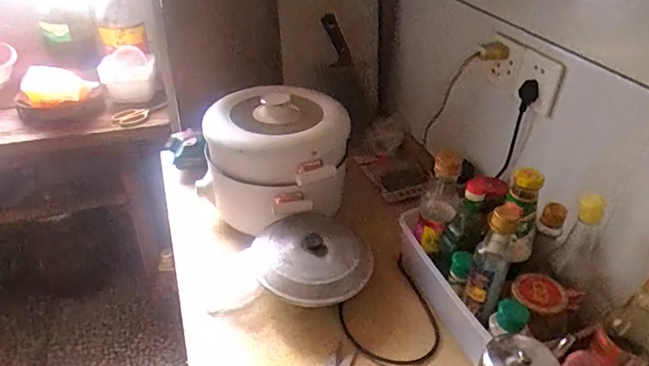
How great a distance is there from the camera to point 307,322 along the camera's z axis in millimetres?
756

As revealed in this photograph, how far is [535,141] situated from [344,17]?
530 millimetres

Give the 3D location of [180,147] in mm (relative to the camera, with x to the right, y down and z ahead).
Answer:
(-323, -80, 1068)

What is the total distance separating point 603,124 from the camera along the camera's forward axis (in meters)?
0.648

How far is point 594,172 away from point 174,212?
2.594 feet

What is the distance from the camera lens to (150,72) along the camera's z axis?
1.520 m

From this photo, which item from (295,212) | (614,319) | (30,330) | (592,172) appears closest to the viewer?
(614,319)

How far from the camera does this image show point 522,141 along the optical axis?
2.600 ft

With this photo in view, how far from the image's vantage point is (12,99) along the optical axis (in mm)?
1390

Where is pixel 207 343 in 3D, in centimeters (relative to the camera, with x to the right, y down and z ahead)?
(-17.9, 24.6, 73.3)

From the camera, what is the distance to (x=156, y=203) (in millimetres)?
1539

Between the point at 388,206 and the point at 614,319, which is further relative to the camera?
the point at 388,206

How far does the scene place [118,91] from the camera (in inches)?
63.59

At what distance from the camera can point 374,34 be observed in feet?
3.875

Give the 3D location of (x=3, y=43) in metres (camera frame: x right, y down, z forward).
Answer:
(-0.994, -0.433, 1.481)

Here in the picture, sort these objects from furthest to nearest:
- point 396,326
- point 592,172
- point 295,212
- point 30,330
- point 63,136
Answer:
1. point 30,330
2. point 63,136
3. point 295,212
4. point 396,326
5. point 592,172

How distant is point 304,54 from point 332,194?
0.534 metres

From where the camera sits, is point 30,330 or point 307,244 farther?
point 30,330

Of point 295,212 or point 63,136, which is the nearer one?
point 295,212

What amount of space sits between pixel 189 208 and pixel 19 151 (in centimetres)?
76.9

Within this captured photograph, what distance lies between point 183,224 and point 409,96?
595 millimetres

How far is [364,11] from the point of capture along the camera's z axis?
1097 mm

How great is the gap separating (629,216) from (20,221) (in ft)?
5.517
